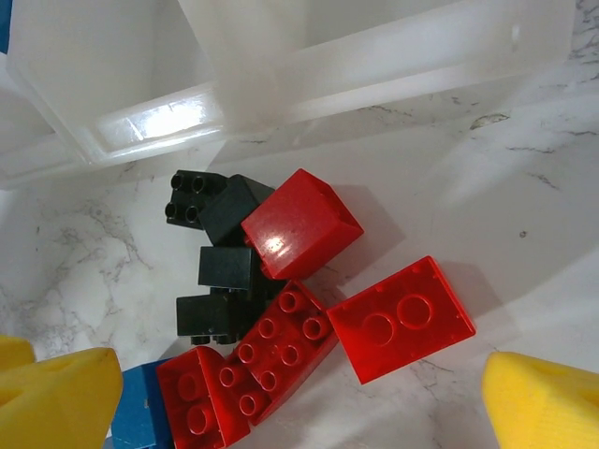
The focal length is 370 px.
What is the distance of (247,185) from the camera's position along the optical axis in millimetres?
172

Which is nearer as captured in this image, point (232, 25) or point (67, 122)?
point (232, 25)

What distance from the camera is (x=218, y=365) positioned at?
18.0 cm

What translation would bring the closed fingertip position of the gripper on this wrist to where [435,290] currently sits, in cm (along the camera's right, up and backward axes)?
(5.0, 1.3, -4.3)

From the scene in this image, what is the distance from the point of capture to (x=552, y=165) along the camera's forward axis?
14.2 centimetres

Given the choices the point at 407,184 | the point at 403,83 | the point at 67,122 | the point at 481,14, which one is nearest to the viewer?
the point at 481,14

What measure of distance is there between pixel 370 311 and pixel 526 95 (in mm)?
109

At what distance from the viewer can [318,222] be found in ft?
0.497

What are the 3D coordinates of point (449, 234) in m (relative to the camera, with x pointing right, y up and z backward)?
(0.064, -0.003, -0.156)

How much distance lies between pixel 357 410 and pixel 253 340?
0.057 m

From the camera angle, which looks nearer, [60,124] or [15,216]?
[60,124]

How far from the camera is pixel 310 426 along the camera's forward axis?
0.570ft

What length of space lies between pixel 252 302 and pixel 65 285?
0.603 ft

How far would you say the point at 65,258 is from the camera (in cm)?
28.0

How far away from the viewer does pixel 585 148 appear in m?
0.138

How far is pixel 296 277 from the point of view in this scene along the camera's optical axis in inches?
6.80

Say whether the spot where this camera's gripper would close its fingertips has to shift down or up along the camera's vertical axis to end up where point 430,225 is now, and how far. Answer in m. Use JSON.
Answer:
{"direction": "up", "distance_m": 0.037}

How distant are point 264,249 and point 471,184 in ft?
0.303

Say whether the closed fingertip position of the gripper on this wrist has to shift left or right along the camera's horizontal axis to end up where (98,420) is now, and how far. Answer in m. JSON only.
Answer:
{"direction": "left", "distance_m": 0.048}

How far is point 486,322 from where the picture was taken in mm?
146

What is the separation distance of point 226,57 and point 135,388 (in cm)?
16.6

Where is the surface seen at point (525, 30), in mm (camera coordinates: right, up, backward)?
(76, 66, -122)

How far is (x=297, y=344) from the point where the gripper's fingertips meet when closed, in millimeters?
68

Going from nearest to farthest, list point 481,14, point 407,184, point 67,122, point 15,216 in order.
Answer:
1. point 481,14
2. point 407,184
3. point 67,122
4. point 15,216

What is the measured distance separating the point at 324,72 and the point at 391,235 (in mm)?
76

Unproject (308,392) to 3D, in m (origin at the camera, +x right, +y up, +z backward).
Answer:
(0.004, -0.079, -0.176)

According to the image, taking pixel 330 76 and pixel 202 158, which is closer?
pixel 330 76
